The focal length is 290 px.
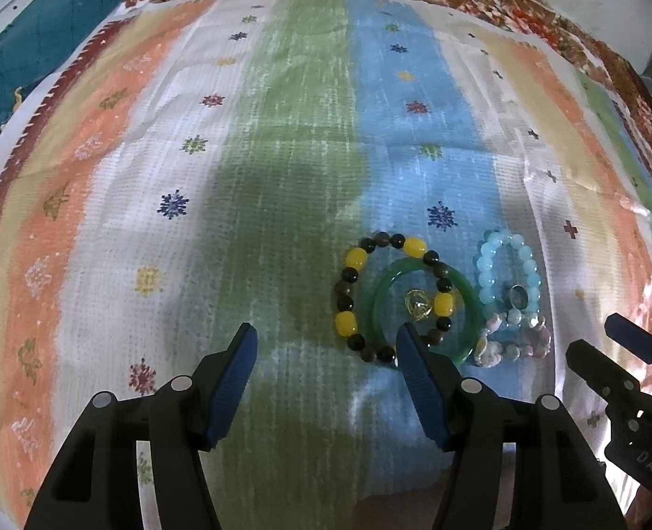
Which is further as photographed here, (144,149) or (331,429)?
(144,149)

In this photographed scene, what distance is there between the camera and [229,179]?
187 mm

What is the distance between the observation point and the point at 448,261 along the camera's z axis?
17.9 cm

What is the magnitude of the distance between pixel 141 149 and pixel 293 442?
24.0 cm

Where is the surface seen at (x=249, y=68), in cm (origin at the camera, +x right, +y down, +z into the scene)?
(-7.6, -19.4, 23.0)

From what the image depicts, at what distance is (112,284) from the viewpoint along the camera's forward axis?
15.0 centimetres

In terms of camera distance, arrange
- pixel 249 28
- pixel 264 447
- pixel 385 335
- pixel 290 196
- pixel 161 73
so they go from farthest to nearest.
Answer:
pixel 249 28 → pixel 161 73 → pixel 290 196 → pixel 385 335 → pixel 264 447

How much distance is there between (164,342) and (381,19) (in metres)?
0.448

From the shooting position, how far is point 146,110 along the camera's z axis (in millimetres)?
205

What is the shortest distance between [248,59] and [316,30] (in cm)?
10.1

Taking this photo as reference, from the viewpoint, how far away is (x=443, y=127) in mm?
219

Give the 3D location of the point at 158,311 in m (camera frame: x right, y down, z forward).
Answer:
(-0.099, 0.028, 0.148)

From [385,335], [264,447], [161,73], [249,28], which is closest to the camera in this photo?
[264,447]

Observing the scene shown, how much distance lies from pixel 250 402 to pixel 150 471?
8.3 centimetres

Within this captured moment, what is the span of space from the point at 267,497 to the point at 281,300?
0.381ft

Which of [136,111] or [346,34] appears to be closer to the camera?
[136,111]

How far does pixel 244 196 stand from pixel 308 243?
5.5cm

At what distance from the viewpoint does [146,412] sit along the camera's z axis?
66mm

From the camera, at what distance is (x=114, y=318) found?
0.143 meters

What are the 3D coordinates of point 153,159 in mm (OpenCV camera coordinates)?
(-136, -82, 187)

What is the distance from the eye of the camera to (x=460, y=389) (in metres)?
0.074

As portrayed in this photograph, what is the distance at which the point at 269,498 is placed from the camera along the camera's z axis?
0.386 ft

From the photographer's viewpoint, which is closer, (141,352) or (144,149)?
(141,352)
